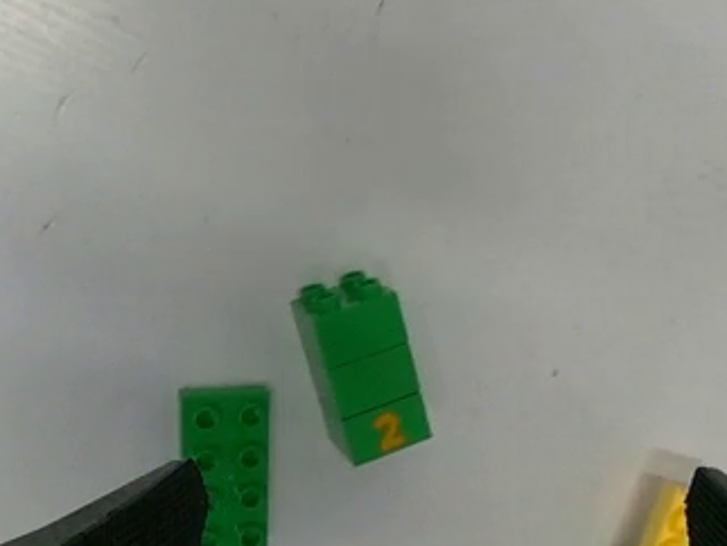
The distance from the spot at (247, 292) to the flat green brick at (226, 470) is 6.5 centimeters.
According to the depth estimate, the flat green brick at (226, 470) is 32.3 centimeters from the camera.
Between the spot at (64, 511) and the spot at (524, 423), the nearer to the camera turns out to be the spot at (64, 511).
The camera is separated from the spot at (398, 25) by 32.8 centimeters.
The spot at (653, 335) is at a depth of 38.7 centimeters.
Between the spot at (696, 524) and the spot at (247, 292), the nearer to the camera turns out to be the spot at (696, 524).
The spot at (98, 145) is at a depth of 30.3 centimeters.
